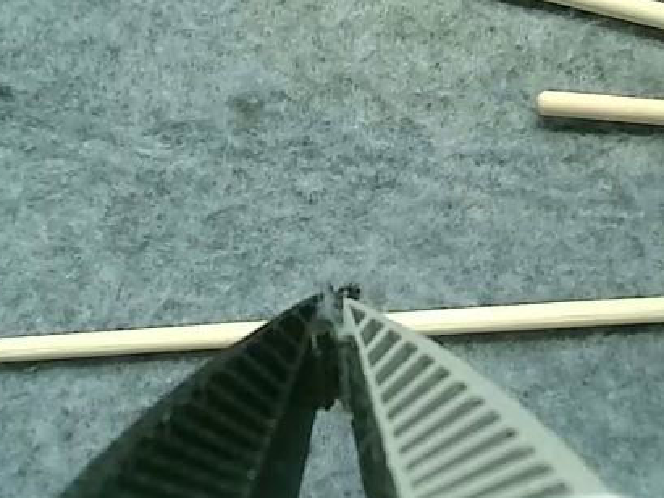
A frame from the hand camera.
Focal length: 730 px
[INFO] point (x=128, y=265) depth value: 0.176 m
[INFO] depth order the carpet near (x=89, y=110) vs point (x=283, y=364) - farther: the carpet near (x=89, y=110)
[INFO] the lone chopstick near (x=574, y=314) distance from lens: 0.160 m
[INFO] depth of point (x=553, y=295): 0.163 m
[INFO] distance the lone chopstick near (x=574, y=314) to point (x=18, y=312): 0.129 m
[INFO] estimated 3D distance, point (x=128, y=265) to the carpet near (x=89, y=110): 0.040 m
